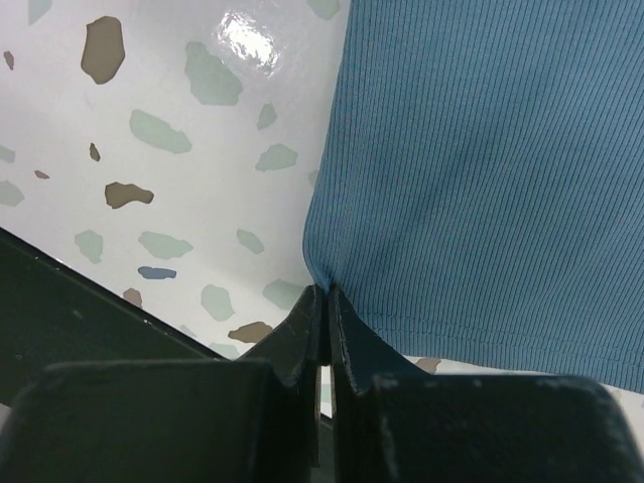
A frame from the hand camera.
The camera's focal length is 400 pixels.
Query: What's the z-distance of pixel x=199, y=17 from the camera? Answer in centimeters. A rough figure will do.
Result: Around 11 cm.
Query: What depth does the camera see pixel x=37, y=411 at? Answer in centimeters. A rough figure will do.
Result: 3 cm from the camera.
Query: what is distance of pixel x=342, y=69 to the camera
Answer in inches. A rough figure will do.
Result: I'd estimate 4 in.
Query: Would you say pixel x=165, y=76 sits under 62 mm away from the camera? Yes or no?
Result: no
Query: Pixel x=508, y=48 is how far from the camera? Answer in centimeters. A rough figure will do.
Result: Its depth is about 11 cm.
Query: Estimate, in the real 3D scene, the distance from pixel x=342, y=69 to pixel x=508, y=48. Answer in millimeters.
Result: Close to 46 mm.
